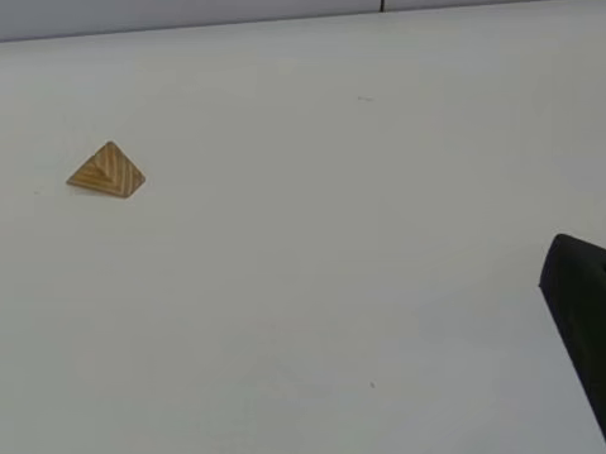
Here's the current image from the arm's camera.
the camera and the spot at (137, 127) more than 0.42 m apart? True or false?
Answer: true
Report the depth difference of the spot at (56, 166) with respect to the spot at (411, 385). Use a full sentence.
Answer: Along the optical axis, the spot at (56, 166) is offset behind the spot at (411, 385) by 0.15 m.
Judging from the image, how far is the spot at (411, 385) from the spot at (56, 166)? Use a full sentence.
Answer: The straight-line distance between the spot at (411, 385) and the spot at (56, 166) is 0.29 m.
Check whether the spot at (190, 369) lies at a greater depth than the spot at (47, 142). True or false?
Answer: false
